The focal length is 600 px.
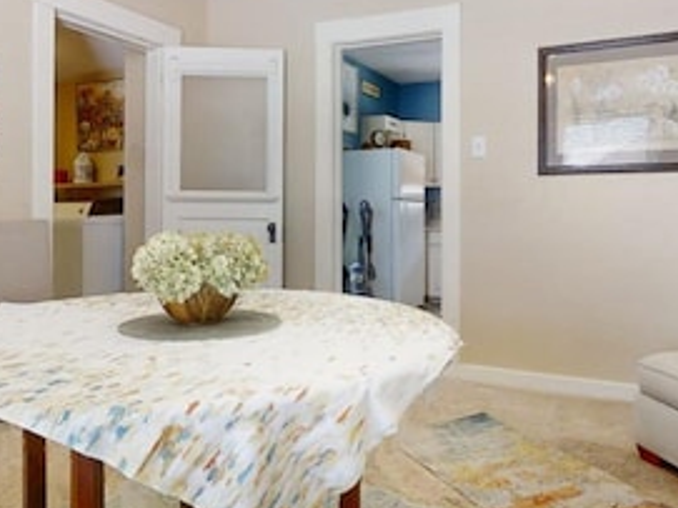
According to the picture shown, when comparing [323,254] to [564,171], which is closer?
[564,171]

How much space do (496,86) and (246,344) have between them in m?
2.56

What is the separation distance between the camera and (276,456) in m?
0.80

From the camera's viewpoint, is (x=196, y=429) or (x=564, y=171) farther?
(x=564, y=171)

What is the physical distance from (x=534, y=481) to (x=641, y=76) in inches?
77.7

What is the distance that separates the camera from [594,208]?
298 cm

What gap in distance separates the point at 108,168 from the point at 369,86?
263 centimetres

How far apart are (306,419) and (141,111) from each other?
3509 mm

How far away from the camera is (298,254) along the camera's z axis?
3.85 m

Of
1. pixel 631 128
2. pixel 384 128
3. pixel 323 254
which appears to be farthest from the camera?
pixel 384 128

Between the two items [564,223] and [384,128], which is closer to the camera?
[564,223]

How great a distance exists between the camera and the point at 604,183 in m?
2.94

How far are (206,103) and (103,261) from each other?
141 centimetres

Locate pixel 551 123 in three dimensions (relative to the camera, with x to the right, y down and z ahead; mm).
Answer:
(1125, -687, 3041)

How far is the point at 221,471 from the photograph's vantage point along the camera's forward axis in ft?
2.57

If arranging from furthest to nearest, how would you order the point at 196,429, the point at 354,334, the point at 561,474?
the point at 561,474
the point at 354,334
the point at 196,429

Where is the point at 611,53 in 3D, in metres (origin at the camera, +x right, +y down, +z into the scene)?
(1.38, -1.01, 2.86)

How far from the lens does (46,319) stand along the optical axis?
4.44ft

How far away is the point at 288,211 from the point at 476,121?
1.32 metres

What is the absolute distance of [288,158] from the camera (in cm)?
384

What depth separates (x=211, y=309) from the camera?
1.24 meters

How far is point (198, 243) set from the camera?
4.06ft

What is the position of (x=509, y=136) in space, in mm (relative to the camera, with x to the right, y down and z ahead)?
(933, -643, 3165)
